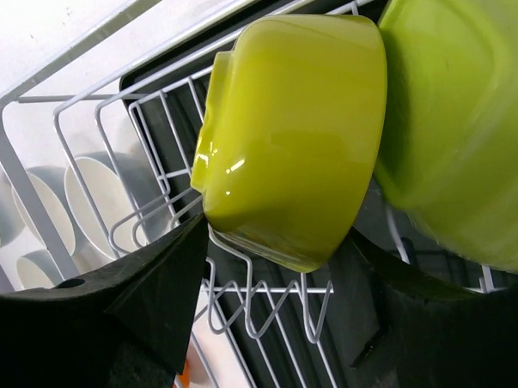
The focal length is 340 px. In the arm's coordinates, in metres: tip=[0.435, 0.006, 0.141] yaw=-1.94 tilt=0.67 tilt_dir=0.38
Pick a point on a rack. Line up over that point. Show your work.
Rack: pixel (6, 158)
Where the gripper would land: (266, 222)
Error right in the picture ≈ -0.177 m
Error up in the picture ≈ 0.006 m
Picture right, in the arm's axes = (cos(yaw), sin(yaw)) = (cos(-1.94), sin(-1.94)) = (-0.361, -0.933)
Picture up, in the arm's axes = (-sin(yaw), cos(yaw)) = (0.933, -0.361)
Move = error right × picture right + error up × picture up = -0.177 × (-0.361, -0.933) + 0.006 × (0.933, -0.361) = (0.069, 0.163) m
Target = tip + move = (0.435, 0.006) + (0.069, 0.163) = (0.504, 0.169) m
Distance to move = √(0.069² + 0.163²) = 0.177 m
Already lined up (within 0.02 m)? 0.177 ≥ 0.02, so no
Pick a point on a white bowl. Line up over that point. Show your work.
White bowl: pixel (106, 190)
Where the gripper would land: (266, 222)
Error right in the picture ≈ -0.261 m
Error up in the picture ≈ -0.079 m, after correcting for the viewing angle (in raw pixels, the point is above the landing spot)
Picture right, in the arm's axes = (cos(yaw), sin(yaw)) = (cos(-1.94), sin(-1.94)) = (-0.361, -0.933)
Picture up, in the arm's axes = (-sin(yaw), cos(yaw)) = (0.933, -0.361)
Move = error right × picture right + error up × picture up = -0.261 × (-0.361, -0.933) + (-0.079) × (0.933, -0.361) = (0.021, 0.272) m
Target = tip + move = (0.435, 0.006) + (0.021, 0.272) = (0.456, 0.278) m
Distance to move = √(0.021² + 0.272²) = 0.273 m
Already lined up (within 0.02 m)? 0.273 ≥ 0.02, so no
